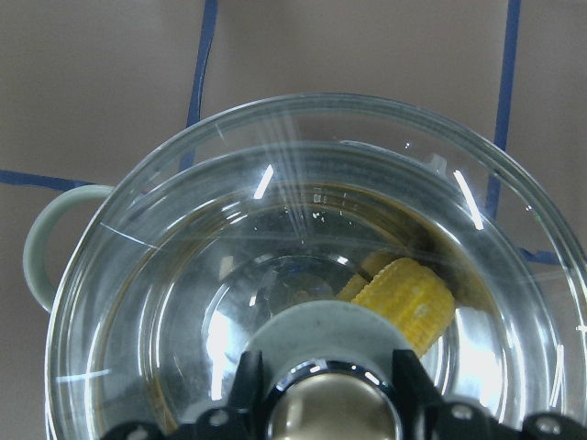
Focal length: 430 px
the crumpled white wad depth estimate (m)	Not in view.
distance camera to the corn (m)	0.242
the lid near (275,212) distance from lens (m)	0.243
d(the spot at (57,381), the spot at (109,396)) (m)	0.030
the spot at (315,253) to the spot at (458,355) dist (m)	0.108
